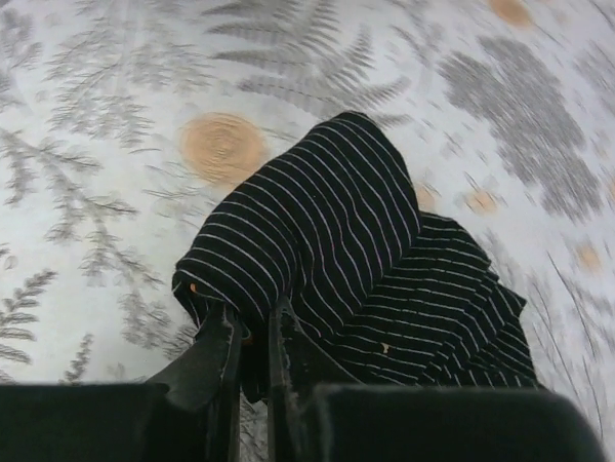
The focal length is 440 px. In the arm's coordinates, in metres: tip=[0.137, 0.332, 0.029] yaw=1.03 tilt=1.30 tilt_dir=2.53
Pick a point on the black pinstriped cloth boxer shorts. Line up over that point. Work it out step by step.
Black pinstriped cloth boxer shorts: pixel (331, 241)
Spot straight below the gripper: (255, 306)
Gap right in the picture ≈ 0.025 m
Gap up in the picture ≈ 0.022 m
Picture right, in the arm's axes = (cos(yaw), sin(yaw)) = (cos(1.03), sin(1.03)) = (0.515, 0.857)
Picture up, in the arm's axes = (-sin(yaw), cos(yaw)) = (-0.857, 0.515)
Move = gap right × picture right + gap up × picture up = 0.025 × (0.515, 0.857) + 0.022 × (-0.857, 0.515) = (-0.006, 0.033) m
Target = tip + move = (0.137, 0.332) + (-0.006, 0.033) = (0.131, 0.365) m
Distance to move = √((-0.006)² + 0.033²) = 0.034 m
Lined up already (within 0.02 m)? 0.034 ≥ 0.02, so no
